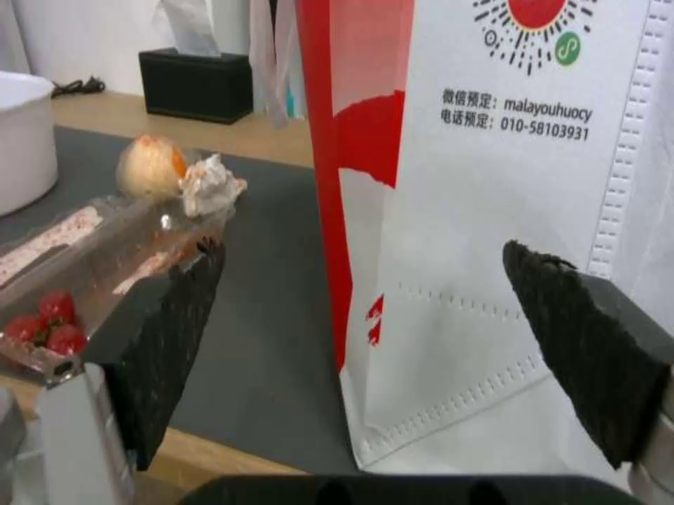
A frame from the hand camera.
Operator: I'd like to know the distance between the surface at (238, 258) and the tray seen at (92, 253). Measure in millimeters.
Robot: 136 millimeters.
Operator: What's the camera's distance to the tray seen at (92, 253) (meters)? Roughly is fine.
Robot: 0.33 meters.
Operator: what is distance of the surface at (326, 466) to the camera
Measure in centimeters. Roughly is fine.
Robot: 21 centimeters.
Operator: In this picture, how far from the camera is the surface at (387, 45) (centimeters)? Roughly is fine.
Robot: 15 centimeters.
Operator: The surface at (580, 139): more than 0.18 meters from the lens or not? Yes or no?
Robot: No.
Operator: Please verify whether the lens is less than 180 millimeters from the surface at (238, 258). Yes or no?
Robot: No.
